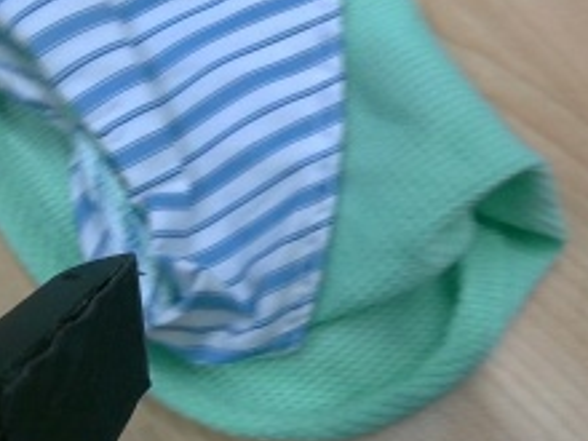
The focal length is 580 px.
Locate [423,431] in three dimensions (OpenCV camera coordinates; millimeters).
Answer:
(33, 53, 142)

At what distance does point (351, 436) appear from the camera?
0.142 metres

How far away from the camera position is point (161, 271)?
0.137 metres

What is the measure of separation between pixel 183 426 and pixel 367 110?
0.091 m

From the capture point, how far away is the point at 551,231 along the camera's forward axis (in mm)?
152

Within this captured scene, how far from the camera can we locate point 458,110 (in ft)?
0.450

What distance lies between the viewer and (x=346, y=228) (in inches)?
5.53

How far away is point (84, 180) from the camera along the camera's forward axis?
145mm

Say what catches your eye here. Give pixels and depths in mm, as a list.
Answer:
- striped cloth (199, 94): 147 mm

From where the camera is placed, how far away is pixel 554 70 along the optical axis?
18.3 cm

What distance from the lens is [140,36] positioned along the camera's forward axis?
0.150 m

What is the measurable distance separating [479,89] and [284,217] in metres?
0.083

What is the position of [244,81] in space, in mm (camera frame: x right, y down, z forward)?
(-12, -35, 148)

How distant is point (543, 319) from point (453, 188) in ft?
0.166

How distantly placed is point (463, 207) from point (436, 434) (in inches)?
2.28
